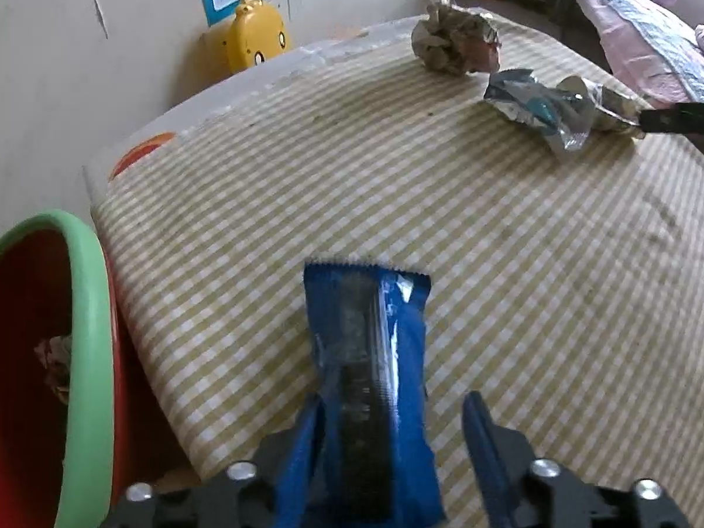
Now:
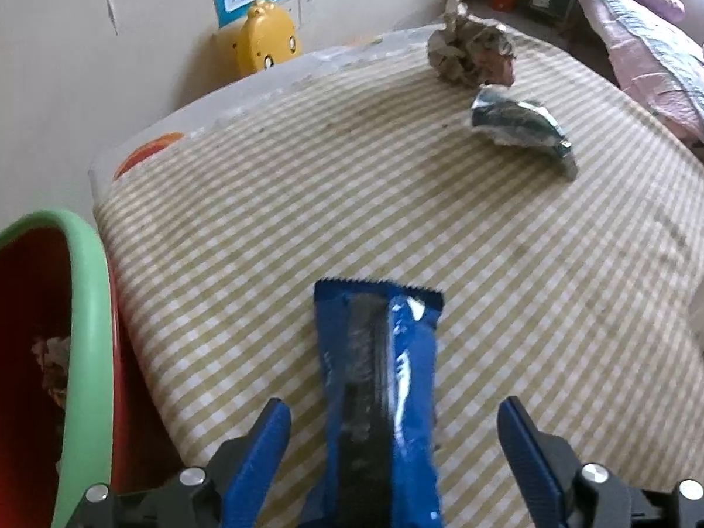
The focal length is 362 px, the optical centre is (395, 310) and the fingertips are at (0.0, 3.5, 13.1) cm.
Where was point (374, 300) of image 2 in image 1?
[364, 281]
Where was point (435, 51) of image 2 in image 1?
[419, 41]
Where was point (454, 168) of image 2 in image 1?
[440, 156]
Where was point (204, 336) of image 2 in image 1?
[199, 326]
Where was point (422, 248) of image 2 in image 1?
[408, 233]
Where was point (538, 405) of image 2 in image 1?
[526, 384]
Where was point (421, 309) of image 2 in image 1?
[409, 291]
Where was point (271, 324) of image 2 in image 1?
[264, 310]
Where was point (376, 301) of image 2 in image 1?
[366, 282]
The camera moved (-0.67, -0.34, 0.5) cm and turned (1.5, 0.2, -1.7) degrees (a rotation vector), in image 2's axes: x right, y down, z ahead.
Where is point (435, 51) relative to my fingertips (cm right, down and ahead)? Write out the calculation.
Match in image 1: (419, 41)
Lens distortion: too large to triangulate
Depth ~ 23.3 cm
Right of the camera ~ 3.2 cm
Down from the camera ~ -20.7 cm
Offset = (right, down, depth) - fingertips = (3.2, -20.7, 23.3) - (0.0, 3.5, 13.1) = (3.2, -24.2, 10.2) cm
Would closing now pinch that exact spot? no
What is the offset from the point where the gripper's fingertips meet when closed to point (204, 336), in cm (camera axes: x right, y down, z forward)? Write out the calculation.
Match in image 1: (199, 326)
Lens distortion: too large to triangulate
Depth ~ 15.3 cm
Right of the camera ~ -9.0 cm
Down from the camera ~ 1.3 cm
Offset = (right, down, depth) - fingertips = (-9.0, 1.3, 15.3) - (0.0, 3.5, 13.1) = (-9.0, -2.2, 2.2) cm
Would closing now pinch that exact spot? no
